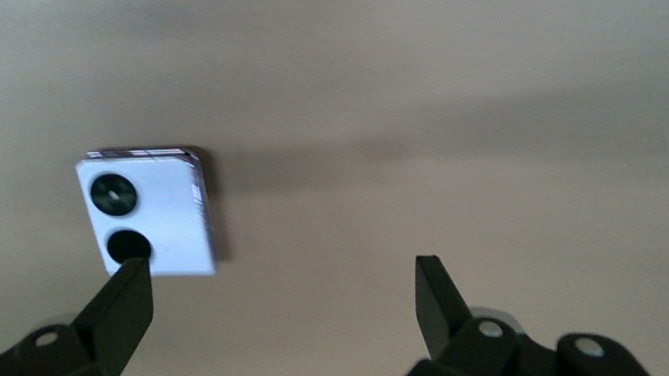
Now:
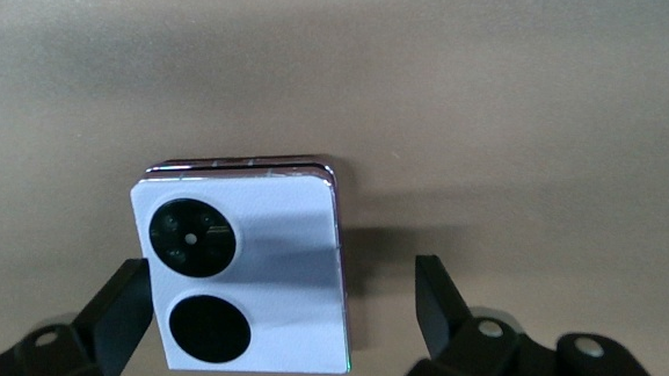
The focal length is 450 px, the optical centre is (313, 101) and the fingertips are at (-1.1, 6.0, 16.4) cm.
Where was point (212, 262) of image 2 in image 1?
[125, 208]
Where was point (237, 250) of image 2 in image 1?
[138, 201]
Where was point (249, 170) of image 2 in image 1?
[145, 156]
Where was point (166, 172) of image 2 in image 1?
[98, 156]
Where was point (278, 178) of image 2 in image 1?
[159, 161]
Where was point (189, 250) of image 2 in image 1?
[112, 202]
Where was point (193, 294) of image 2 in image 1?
[116, 227]
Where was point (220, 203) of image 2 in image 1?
[129, 175]
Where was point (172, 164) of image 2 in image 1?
[102, 151]
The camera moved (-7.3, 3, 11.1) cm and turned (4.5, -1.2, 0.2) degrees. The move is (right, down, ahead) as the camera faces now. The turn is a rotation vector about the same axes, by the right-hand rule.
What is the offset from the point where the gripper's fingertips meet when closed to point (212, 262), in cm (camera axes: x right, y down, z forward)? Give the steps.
In image 1: (125, 208)
Lens distortion: small
Without the rotation = (125, 208) rotated by (-4.5, 1.2, -0.2) degrees = (132, 246)
Shift in x = 132 - 212 = -80 px
Pixels from centre = 132 - 313 = -181 px
Depth = (focal length · move right - pixels from centre · move ahead) / shift = (450 · (-7.3) - (-181) · 11.1) / (-80) = (-3285 - (-2009.1)) / (-80) = -1275.9 / (-80) = 15.9 cm
Right of the camera = (x - centre x) · depth / focal length = (212 - 313) · 15.9 / 450 = -3.6 cm
Down from the camera = (y - centre y) · depth / focal length = (262 - 101) · 15.9 / 450 = 5.7 cm
From the fingertips = (right, down, depth) - fingertips = (-3.6, 5.7, 15.9) - (-1.1, 6.0, 16.4) = (-2.5, -0.3, -0.5) cm
Between the fingers? maybe
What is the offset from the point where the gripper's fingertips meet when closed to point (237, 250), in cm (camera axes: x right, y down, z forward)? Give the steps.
In image 1: (138, 201)
Lens distortion: small
Without the rotation = (138, 201) rotated by (-4.5, 1.2, -0.2) degrees = (146, 238)
Shift in x = 146 - 237 = -91 px
Pixels from centre = 146 - 313 = -167 px
Depth = (focal length · move right - pixels from centre · move ahead) / shift = (450 · (-7.3) - (-167) · 11.1) / (-91) = (-3285 - (-1853.7)) / (-91) = -1431.3 / (-91) = 15.7 cm
Right of the camera = (x - centre x) · depth / focal length = (237 - 313) · 15.7 / 450 = -2.7 cm
Down from the camera = (y - centre y) · depth / focal length = (250 - 101) · 15.7 / 450 = 5.2 cm
From the fingertips = (right, down, depth) - fingertips = (-2.7, 5.2, 15.7) - (-1.1, 6.0, 16.4) = (-1.6, -0.8, -0.7) cm
Between the fingers? yes
